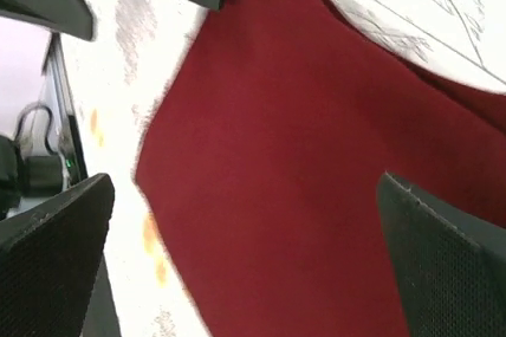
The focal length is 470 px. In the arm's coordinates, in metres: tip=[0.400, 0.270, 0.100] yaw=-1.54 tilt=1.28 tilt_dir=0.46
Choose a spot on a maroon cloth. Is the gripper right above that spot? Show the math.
Maroon cloth: pixel (284, 118)
Spot straight below the gripper: (409, 189)
Error right in the picture ≈ -0.062 m
Error up in the picture ≈ 0.039 m
Picture right, in the arm's axes = (cos(yaw), sin(yaw)) = (cos(-1.54), sin(-1.54)) = (0.031, -1.000)
Picture up, in the arm's axes = (-sin(yaw), cos(yaw)) = (1.000, 0.031)
Move = error right · picture right + error up · picture up = -0.062 · (0.031, -1.000) + 0.039 · (1.000, 0.031) = (0.037, 0.063) m
New position = tip + move = (0.400, 0.270) + (0.037, 0.063) = (0.437, 0.333) m
Length of the move = √(0.037² + 0.063²) = 0.073 m
Lined up (within 0.02 m)? 0.073 ≥ 0.02, so no
